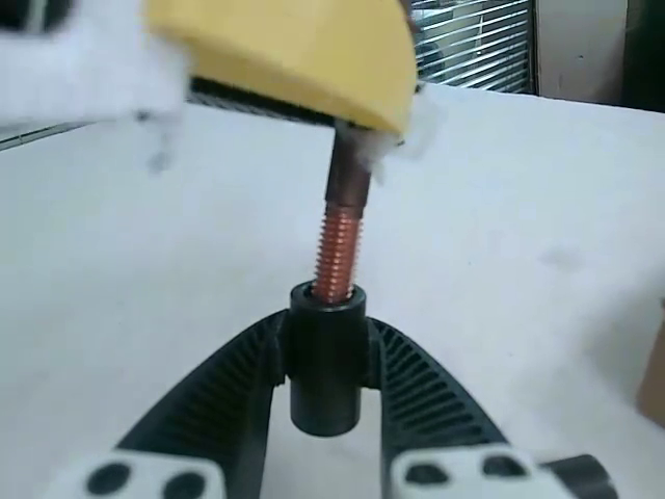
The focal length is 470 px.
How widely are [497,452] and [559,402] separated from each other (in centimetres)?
10.4

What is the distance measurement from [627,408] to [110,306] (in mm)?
233

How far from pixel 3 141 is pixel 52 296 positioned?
1.199 feet

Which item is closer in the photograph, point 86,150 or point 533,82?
point 86,150

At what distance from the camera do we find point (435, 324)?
0.203 metres

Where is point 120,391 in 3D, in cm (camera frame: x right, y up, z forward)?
(-9.2, -5.8, 19.3)

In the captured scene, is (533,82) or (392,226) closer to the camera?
(392,226)

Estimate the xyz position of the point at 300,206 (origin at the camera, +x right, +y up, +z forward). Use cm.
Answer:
(-2.8, 2.9, 30.8)

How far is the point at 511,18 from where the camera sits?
0.817m

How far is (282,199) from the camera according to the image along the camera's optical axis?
0.321 metres

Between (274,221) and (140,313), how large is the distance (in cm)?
9.8

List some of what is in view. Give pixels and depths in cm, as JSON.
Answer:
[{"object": "black sleeve", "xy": [326, 386], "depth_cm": 11.4}]

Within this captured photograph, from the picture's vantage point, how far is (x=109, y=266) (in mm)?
274

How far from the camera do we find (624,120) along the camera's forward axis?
35.8 centimetres

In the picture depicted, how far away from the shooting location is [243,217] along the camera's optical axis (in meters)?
0.305

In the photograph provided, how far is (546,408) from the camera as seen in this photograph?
0.163 metres

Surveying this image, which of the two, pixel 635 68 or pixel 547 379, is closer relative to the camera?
pixel 547 379

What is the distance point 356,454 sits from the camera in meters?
0.157
